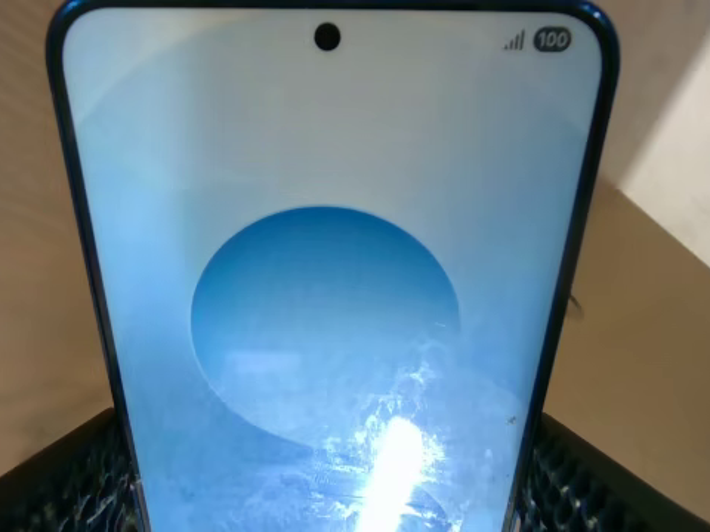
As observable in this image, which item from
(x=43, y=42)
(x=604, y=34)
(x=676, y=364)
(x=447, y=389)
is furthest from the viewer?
(x=676, y=364)

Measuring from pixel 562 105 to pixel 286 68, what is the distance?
3.7 cm

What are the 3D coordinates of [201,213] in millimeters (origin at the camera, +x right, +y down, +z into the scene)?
(-23, -8, 70)

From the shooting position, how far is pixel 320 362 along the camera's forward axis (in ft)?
0.264

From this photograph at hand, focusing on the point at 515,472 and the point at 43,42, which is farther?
the point at 43,42

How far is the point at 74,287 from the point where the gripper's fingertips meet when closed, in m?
0.154

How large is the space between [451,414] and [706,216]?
2.750ft

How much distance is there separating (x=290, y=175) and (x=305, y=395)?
1.50 inches

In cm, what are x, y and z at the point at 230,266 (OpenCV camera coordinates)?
(-1.9, 0.0, 7.3)

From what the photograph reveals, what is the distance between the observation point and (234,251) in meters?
0.073

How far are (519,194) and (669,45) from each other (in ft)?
1.552

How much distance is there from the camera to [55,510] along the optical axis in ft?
0.216

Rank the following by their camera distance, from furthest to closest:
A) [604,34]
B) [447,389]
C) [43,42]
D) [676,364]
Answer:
1. [676,364]
2. [43,42]
3. [447,389]
4. [604,34]

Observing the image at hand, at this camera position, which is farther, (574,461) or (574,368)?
(574,368)

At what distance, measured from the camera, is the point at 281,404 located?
0.273 feet

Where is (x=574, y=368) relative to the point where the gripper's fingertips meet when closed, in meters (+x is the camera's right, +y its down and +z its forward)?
(0.403, 0.153, 0.794)

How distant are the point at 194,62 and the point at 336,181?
2.5cm

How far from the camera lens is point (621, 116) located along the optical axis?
527 millimetres

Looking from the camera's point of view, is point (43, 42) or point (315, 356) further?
point (43, 42)

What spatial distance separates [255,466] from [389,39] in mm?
75

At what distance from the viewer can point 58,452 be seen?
0.230 ft

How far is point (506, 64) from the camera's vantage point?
0.209 feet

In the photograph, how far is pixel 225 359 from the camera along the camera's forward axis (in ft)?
0.261

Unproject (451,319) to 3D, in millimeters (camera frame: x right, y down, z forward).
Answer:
(15, 9, 78)

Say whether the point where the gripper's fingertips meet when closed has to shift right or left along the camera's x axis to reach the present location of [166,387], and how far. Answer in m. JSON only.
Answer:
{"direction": "left", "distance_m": 0.027}

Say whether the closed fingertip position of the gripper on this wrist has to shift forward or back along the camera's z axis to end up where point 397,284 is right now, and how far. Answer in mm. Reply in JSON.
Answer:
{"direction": "back", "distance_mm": 20}

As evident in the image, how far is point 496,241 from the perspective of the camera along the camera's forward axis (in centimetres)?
7.3
